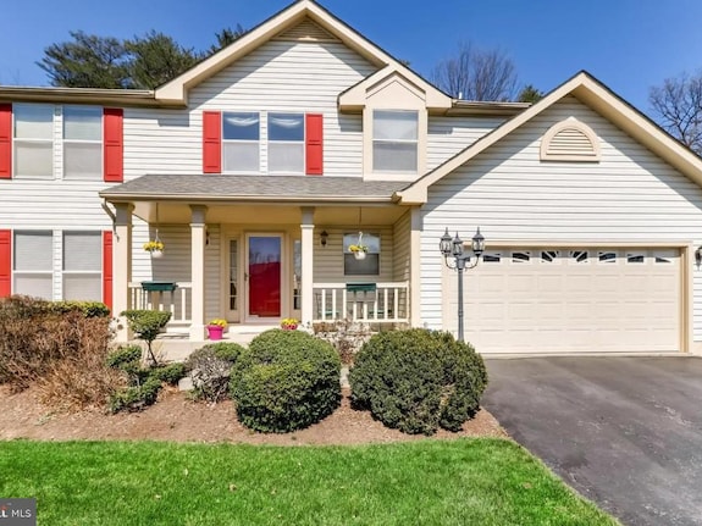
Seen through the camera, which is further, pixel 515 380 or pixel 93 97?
pixel 93 97

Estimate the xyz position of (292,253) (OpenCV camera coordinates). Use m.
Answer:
(-1.52, -0.25, 10.28)

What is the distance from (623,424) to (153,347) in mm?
7176

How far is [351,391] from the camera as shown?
566 cm

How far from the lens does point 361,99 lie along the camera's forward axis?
9.53 meters

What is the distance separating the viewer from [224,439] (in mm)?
4607

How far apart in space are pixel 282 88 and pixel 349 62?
6.01 ft

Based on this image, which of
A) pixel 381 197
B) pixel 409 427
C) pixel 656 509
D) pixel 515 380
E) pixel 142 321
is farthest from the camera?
pixel 381 197

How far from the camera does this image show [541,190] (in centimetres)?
841

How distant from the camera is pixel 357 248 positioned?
28.2 feet

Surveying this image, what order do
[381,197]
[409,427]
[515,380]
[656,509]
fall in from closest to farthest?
[656,509], [409,427], [515,380], [381,197]

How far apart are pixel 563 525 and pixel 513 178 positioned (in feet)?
22.0

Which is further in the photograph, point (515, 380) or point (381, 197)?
point (381, 197)

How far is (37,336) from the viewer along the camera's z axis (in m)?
5.93

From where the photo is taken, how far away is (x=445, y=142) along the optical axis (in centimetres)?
1027

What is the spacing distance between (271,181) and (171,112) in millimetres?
3195

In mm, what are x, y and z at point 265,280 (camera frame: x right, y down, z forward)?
(-2205, 439, 10256)

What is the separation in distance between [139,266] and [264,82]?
547 cm

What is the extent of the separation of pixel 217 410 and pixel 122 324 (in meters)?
3.33

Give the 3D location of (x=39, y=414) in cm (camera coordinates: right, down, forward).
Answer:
(-409, 199, 517)

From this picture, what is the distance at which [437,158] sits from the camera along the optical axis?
1017 cm

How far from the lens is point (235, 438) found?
4641 millimetres

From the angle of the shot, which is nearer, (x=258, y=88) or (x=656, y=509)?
(x=656, y=509)
